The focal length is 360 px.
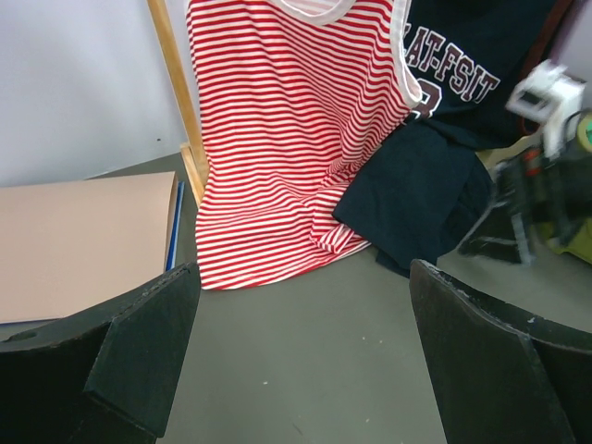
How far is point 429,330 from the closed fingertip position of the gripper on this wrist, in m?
0.053

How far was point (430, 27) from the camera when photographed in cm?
52.3

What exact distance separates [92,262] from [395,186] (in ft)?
1.460

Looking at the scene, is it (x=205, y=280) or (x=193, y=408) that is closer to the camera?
(x=193, y=408)

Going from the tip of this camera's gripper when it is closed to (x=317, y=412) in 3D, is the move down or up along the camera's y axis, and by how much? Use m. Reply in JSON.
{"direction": "down", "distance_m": 0.190}

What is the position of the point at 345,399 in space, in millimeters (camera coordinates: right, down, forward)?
(50, 198, 404)

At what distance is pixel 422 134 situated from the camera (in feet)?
1.854

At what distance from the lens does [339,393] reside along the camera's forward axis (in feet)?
1.338

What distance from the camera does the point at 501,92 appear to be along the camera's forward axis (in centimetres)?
53.1

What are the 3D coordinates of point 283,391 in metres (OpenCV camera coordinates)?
(-0.020, 0.193, 0.411)

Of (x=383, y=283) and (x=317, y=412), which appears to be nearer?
(x=317, y=412)

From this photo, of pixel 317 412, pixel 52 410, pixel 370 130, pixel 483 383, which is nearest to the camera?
pixel 52 410

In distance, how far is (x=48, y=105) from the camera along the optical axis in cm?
55.3

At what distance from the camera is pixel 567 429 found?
6.3 centimetres

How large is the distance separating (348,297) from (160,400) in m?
0.394

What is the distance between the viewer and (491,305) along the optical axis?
0.308 feet

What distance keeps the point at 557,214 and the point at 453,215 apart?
0.710 ft

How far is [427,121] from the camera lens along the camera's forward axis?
0.571m

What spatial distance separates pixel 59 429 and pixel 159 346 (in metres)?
0.040

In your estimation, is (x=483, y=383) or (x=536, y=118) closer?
(x=483, y=383)

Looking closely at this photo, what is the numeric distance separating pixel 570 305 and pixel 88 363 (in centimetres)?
56.5

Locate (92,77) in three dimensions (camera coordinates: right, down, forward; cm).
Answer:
(-32.1, -22.5, 55.2)

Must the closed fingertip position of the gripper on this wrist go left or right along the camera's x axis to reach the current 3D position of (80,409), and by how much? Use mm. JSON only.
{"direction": "left", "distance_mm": 45}

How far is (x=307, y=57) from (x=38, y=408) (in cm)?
46.5

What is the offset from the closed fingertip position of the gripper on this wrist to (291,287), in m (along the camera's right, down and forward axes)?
(-0.013, 0.070, 0.349)

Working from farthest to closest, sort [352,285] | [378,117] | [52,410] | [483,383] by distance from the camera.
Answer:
[352,285], [378,117], [483,383], [52,410]

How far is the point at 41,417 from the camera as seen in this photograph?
65mm
